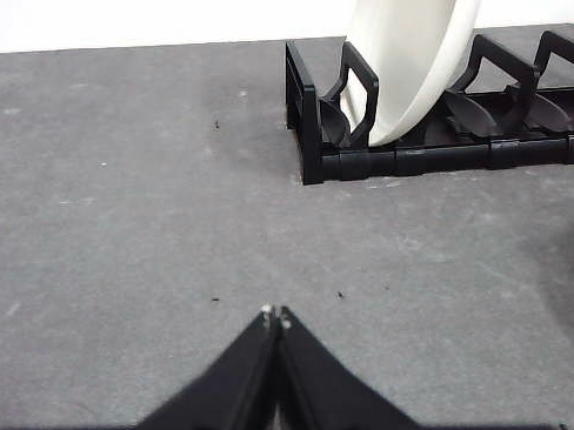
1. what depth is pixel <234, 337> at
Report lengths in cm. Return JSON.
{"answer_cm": 28.5}
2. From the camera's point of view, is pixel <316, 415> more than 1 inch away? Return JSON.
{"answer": true}
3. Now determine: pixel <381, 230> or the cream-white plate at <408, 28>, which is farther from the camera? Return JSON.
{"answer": "cream-white plate at <408, 28>"}
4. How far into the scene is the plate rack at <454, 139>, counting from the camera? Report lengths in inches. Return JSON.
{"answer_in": 18.0}
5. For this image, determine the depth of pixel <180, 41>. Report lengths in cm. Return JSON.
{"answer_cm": 74.0}
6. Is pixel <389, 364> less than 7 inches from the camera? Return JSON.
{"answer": false}
